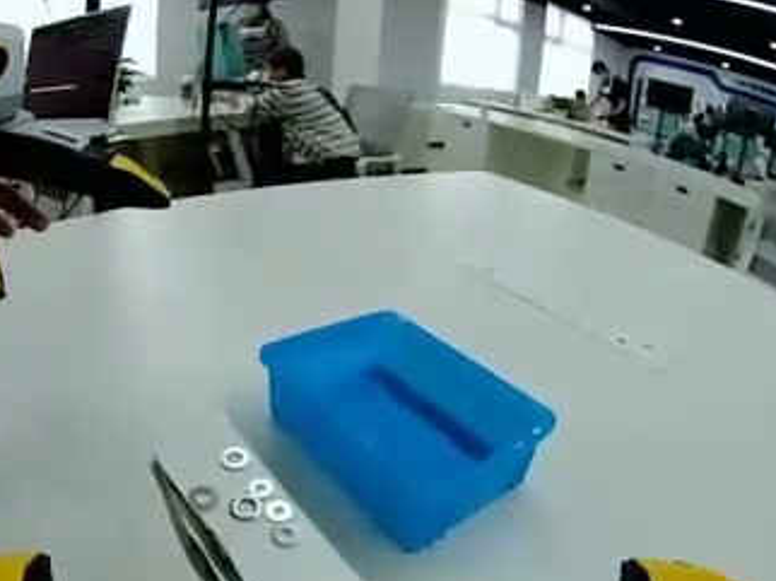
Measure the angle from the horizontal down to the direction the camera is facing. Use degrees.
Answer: 25 degrees
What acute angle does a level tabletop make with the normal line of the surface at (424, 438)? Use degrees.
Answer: 89 degrees
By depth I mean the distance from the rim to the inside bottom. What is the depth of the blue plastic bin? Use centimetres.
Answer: 5.1 centimetres
